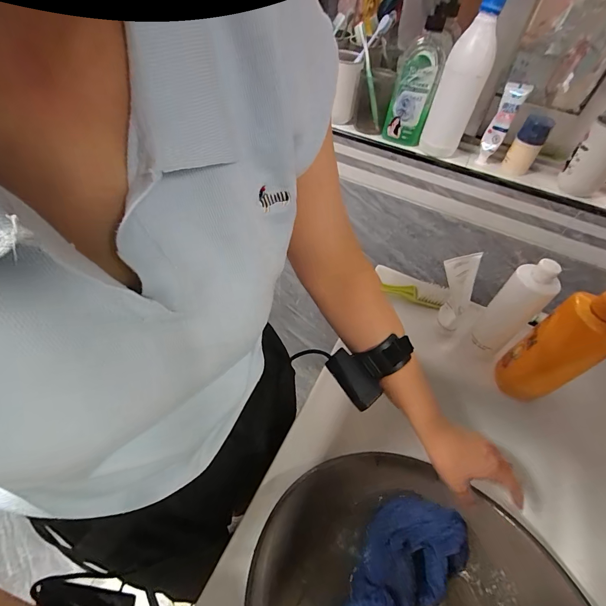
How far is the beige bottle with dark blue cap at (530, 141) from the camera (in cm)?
68.4
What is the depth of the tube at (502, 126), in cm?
66.1
